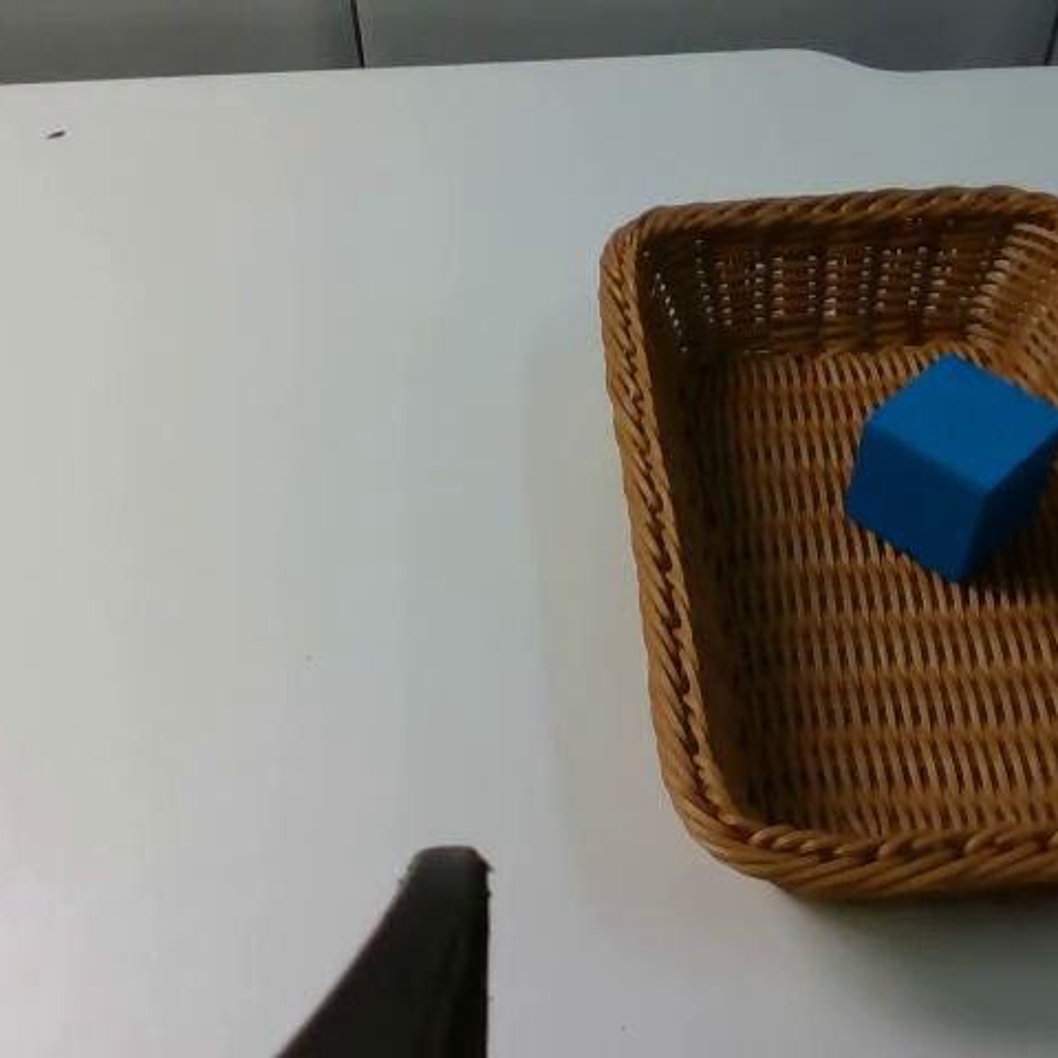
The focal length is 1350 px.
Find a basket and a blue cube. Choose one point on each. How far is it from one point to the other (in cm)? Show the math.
Basket: pixel (640, 505), depth ≈ 44.9 cm
Blue cube: pixel (955, 466), depth ≈ 45.5 cm
Offset in the image plane ≈ 10.7 cm
Depth offset = 45.5 − 44.9 = 0.6 cm
Straight-line distance = √(offset in the image plane² + depth offset²) = √(10.7² + 0.6²) = 10.7 cm
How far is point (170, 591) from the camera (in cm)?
51.4
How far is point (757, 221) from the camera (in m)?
0.542
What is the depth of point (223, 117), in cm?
73.3
